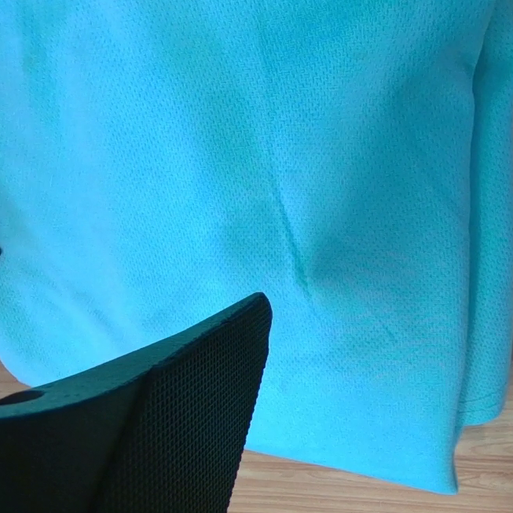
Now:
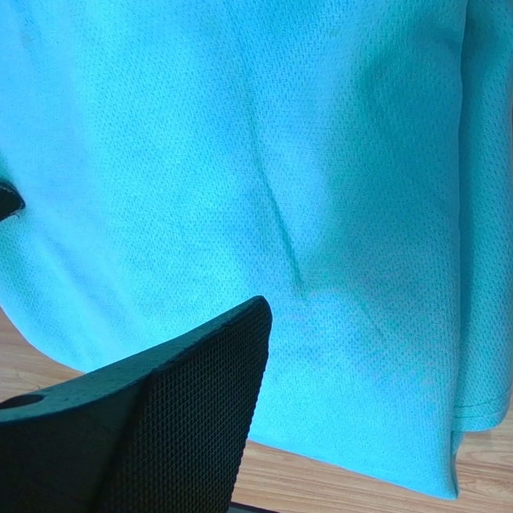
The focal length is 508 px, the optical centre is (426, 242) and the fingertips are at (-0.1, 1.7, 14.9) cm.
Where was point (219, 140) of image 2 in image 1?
[235, 157]
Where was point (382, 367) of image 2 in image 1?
[392, 368]
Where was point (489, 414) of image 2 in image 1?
[489, 407]
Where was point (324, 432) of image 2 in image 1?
[330, 436]
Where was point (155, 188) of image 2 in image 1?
[164, 205]
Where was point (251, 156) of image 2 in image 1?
[266, 173]
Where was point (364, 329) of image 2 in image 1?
[374, 332]
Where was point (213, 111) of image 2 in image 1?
[232, 129]
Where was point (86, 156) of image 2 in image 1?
[93, 175]
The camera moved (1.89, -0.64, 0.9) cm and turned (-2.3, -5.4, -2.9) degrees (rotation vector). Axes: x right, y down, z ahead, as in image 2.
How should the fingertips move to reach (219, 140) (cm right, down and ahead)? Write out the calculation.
In image 1: (235, 157)
Lens distortion: small
Without the rotation = (235, 157) rotated by (2.3, 5.4, 2.9) degrees = (292, 131)
Shift in x = 292 − 219 = 73 px
Pixels from centre = 292 − 426 = -134 px
Depth = (focal length × move right − pixels from centre × move ahead) ÷ shift = (508 × 1.89 − (-134) × 0.9) ÷ 73 = (960.12 − (-120.6)) ÷ 73 = 1080.72 ÷ 73 = 14.8 cm
Right of the camera = (x − centre x) × depth ÷ focal length = (219 − 426) × 14.8 ÷ 508 = -6.0 cm
Down from the camera = (y − centre y) × depth ÷ focal length = (140 − 242) × 14.8 ÷ 508 = -3.0 cm
From the fingertips = (right, down, depth) − fingertips = (-6.0, -3.0, 14.8) − (-0.1, 1.7, 14.9) = (-5.9, -4.7, -0.1) cm
Between the fingers? no
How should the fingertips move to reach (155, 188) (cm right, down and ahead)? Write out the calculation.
In image 1: (164, 205)
Lens distortion: small
Without the rotation = (164, 205) rotated by (2.3, 5.4, 2.9) degrees = (224, 175)
Shift in x = 224 − 155 = 69 px
Pixels from centre = 224 − 426 = -202 px
Depth = (focal length × move right − pixels from centre × move ahead) ÷ shift = (508 × 1.89 − (-202) × 0.9) ÷ 69 = (960.12 − (-181.8)) ÷ 69 = 1141.92 ÷ 69 = 16.5 cm
Right of the camera = (x − centre x) × depth ÷ focal length = (155 − 426) × 16.5 ÷ 508 = -8.8 cm
Down from the camera = (y − centre y) × depth ÷ focal length = (188 − 242) × 16.5 ÷ 508 = -1.8 cm
From the fingertips = (right, down, depth) − fingertips = (-8.8, -1.8, 16.5) − (-0.1, 1.7, 14.9) = (-8.7, -3.5, 1.6) cm
Between the fingers? no
